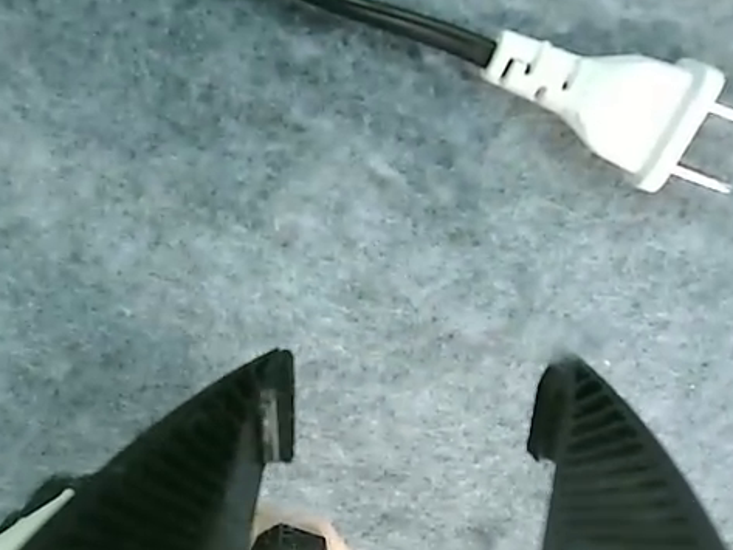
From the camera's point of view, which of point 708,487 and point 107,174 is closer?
point 107,174

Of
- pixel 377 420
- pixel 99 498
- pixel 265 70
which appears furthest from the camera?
pixel 377 420

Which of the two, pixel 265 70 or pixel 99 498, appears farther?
pixel 265 70

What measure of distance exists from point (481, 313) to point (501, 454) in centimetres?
3.9

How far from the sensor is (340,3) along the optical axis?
0.411 ft

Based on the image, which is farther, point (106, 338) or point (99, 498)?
point (106, 338)

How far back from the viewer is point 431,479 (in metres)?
0.176

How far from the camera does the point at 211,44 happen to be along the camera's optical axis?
0.131 meters

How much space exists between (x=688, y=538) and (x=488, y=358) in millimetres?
78

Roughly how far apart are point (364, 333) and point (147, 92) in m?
0.068

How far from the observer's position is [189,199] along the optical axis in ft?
0.472

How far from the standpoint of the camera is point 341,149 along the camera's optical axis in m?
0.140

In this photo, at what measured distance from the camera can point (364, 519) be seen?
18.0 centimetres

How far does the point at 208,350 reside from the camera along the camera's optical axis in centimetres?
15.9

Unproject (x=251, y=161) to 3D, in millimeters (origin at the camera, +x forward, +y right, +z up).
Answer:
(141, -23, 23)

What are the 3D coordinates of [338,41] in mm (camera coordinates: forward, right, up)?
(131, -5, 44)

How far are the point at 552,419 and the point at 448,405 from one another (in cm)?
5.3

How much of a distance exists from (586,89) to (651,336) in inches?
2.48

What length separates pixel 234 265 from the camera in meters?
0.150

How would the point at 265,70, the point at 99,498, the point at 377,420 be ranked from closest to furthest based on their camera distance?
the point at 99,498, the point at 265,70, the point at 377,420

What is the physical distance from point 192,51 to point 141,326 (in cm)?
6.1

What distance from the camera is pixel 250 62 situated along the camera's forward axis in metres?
0.132

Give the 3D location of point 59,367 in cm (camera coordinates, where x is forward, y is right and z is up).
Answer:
(16.0, -6.9, -2.1)
